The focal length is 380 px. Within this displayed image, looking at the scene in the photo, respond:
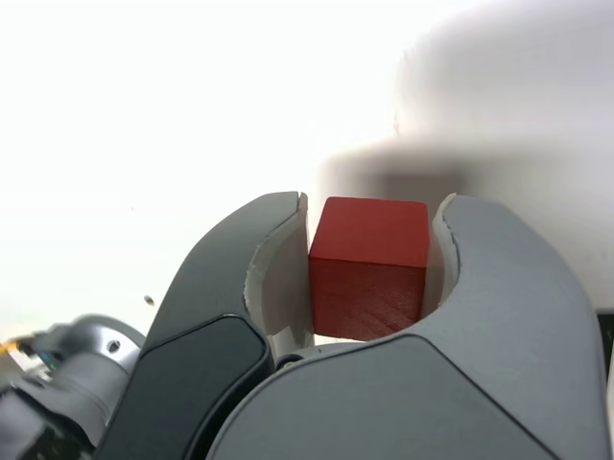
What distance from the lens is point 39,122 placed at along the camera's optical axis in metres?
0.249

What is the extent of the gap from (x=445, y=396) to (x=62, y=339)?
14.94 inches

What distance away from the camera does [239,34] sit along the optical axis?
0.192m

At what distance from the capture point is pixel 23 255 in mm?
325

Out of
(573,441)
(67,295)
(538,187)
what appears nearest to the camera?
(573,441)

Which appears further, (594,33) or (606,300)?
(606,300)

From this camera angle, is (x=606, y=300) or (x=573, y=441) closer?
(x=573, y=441)

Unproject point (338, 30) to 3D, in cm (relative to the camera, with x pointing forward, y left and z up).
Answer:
(18.0, -1.7, 9.7)

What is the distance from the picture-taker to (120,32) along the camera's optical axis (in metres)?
0.206

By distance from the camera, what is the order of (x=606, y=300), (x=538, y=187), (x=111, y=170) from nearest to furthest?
(x=538, y=187), (x=606, y=300), (x=111, y=170)

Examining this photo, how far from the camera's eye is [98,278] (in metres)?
0.317

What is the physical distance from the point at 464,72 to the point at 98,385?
352 mm

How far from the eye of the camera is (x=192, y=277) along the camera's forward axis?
8.3 centimetres

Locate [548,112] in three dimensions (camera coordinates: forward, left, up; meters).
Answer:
(0.176, -0.116, 0.056)

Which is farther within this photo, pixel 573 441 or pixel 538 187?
pixel 538 187

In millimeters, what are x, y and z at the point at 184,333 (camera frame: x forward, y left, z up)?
(71, 23, -20)

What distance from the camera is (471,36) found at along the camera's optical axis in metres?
0.168

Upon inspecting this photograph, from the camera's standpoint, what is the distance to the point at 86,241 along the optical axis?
0.973ft

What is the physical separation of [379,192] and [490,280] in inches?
5.94

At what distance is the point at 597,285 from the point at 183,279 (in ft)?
0.773

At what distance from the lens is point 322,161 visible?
0.708 feet

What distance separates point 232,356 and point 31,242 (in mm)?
331

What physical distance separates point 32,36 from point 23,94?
40 mm
